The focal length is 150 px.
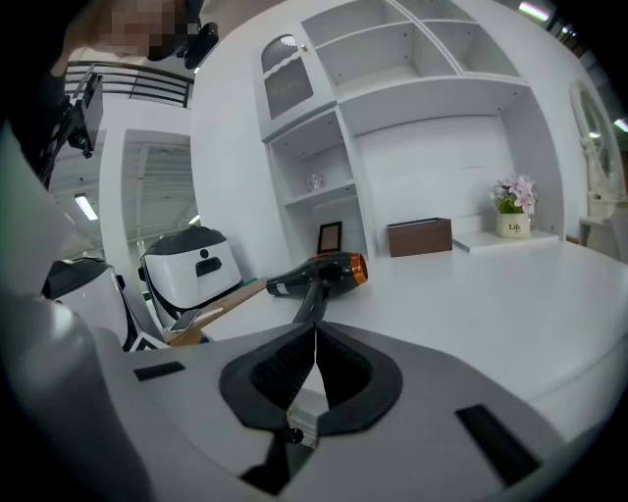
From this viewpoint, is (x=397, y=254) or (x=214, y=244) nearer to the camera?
(x=397, y=254)

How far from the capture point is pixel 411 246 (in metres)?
0.421

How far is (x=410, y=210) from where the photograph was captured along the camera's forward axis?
21.44 inches

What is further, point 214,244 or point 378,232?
point 214,244

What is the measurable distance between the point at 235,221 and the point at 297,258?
754 millimetres

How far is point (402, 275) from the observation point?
322 mm

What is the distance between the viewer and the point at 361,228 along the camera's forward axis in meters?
0.654

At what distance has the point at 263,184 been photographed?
826 millimetres

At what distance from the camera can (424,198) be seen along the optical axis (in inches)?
19.96

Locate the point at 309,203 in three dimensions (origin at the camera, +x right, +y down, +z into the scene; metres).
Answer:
(-0.027, -0.195, 0.599)

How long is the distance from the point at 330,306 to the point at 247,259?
3.164ft

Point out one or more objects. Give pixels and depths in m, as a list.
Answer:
- hair dryer (319, 273): 0.270 m

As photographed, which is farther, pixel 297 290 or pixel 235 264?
pixel 235 264

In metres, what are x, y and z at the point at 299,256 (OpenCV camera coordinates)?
(-0.065, 0.025, 0.591)

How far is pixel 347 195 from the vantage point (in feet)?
1.896

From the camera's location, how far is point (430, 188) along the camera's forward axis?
19.12 inches

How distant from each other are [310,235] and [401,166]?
498 mm

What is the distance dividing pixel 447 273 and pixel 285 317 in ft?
1.185
